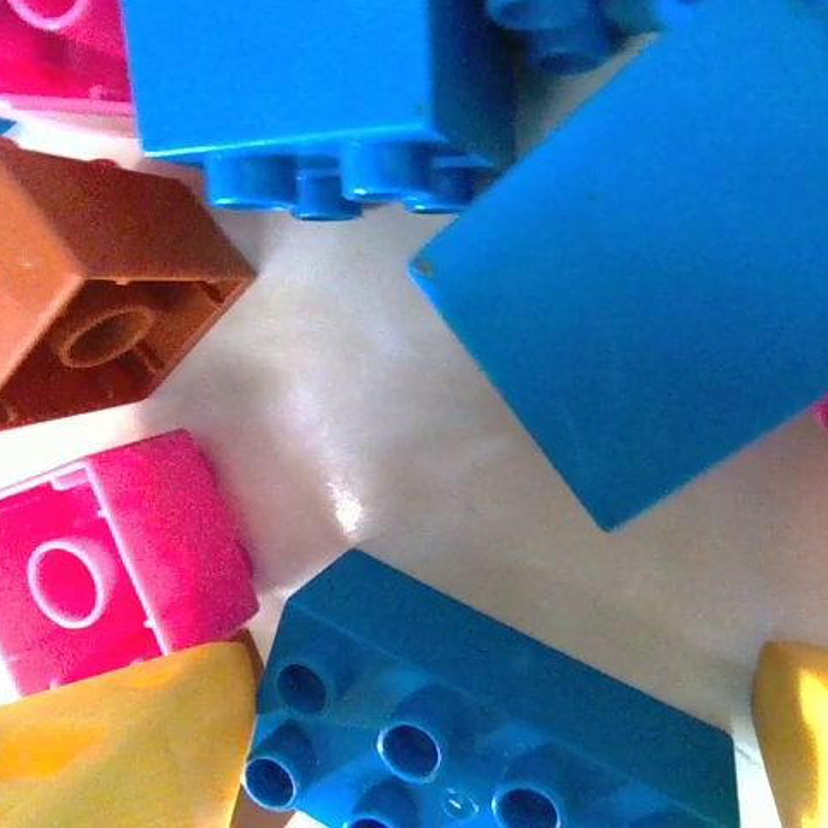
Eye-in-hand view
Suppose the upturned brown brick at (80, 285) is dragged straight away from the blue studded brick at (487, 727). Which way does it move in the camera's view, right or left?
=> left
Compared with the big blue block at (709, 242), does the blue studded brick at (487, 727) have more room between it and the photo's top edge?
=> yes
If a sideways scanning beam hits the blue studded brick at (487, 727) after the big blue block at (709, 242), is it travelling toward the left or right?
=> left
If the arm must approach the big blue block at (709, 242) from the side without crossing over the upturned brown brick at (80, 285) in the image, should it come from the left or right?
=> right
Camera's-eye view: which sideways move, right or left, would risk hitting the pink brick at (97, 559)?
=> left
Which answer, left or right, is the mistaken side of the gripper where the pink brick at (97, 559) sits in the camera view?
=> right
